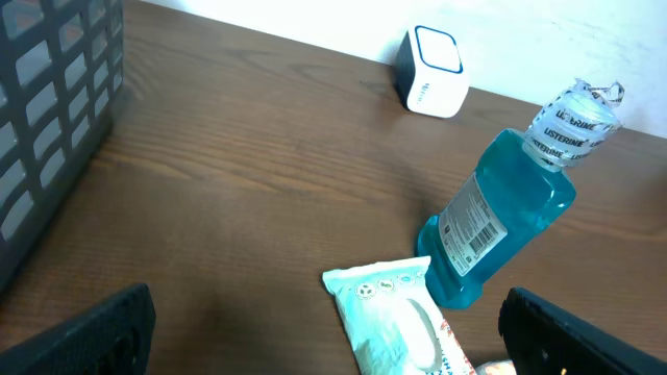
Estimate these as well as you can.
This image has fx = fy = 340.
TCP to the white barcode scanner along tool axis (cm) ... 40.7
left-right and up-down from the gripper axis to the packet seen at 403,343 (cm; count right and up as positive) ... [4.2, -10.1]
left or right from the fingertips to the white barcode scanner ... right
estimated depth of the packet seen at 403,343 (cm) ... 20.4
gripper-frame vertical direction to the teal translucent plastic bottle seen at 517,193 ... down
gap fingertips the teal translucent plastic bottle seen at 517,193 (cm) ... 16.3
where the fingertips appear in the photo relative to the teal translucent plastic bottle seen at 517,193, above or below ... below
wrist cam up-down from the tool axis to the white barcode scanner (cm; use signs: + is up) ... 1.0
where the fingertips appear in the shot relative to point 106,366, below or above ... above
